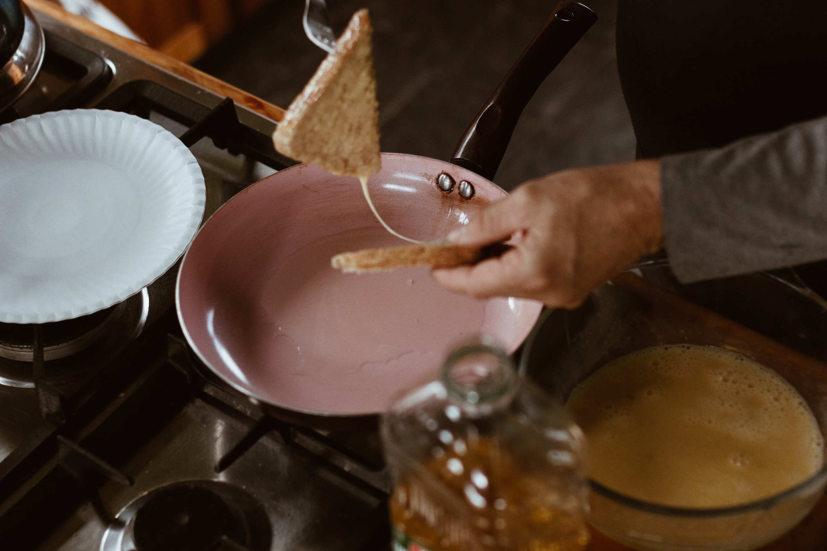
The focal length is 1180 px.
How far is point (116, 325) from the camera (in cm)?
87.9
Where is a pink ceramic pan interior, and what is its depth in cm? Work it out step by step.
Position in the image: (323, 307)
Opposite edges: (180, 310), (537, 302)
Span in the image = sqrt((537 - 180)^2 + (310 - 302)^2) = 357 px
Actual span: about 26.5 cm
Distance from the camera = focal length * actual span / span in the image = 1180 * 26.5 / 357 = 87.6 cm
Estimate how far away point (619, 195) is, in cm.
72.6
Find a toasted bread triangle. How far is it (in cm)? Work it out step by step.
Position in the image: (337, 110)
Opposite edges: (323, 166), (364, 9)
Span in the image = sqrt((364 - 323)^2 + (166 - 9)^2) = 162 px
Actual span: about 10.3 cm
Distance from the camera = focal length * actual span / span in the image = 1180 * 10.3 / 162 = 75.0 cm
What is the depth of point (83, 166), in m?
0.940
